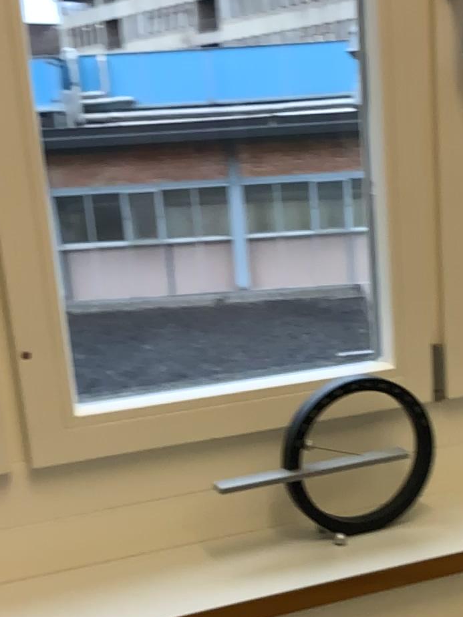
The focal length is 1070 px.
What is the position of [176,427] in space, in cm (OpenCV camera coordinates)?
(-8, 16, 148)

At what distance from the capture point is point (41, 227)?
54.5 inches

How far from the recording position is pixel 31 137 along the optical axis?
138cm

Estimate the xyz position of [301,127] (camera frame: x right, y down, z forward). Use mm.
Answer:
(232, -589, 3573)

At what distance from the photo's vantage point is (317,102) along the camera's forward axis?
11.1ft

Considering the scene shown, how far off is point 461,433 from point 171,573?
519 mm

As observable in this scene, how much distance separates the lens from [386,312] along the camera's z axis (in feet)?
5.12

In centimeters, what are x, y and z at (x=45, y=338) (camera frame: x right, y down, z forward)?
(-24, 4, 140)

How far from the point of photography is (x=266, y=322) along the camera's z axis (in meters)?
4.16

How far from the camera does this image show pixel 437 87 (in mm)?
1518

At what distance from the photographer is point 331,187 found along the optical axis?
3.67 m

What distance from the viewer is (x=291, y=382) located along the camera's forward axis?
151 cm

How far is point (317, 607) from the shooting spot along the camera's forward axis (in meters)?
1.36
